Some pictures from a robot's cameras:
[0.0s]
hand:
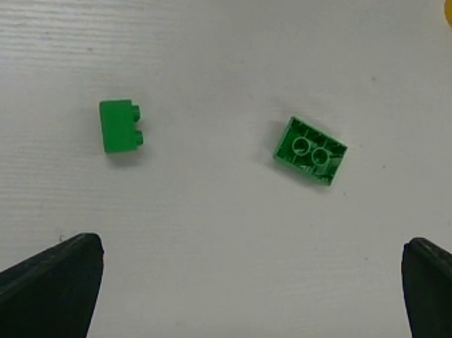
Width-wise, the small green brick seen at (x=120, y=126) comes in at 2.1 centimetres.
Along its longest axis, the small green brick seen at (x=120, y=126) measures 3.2 centimetres.
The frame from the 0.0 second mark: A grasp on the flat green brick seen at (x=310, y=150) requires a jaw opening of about 4.5 centimetres.
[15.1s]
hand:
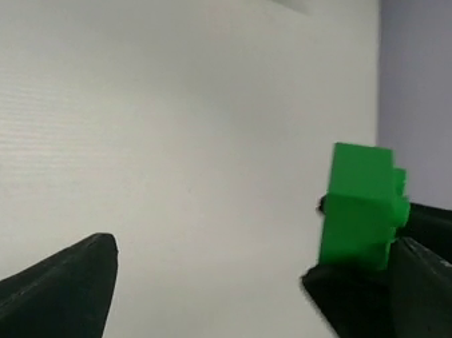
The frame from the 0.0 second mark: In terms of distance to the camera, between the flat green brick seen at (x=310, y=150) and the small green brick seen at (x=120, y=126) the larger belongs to the flat green brick.
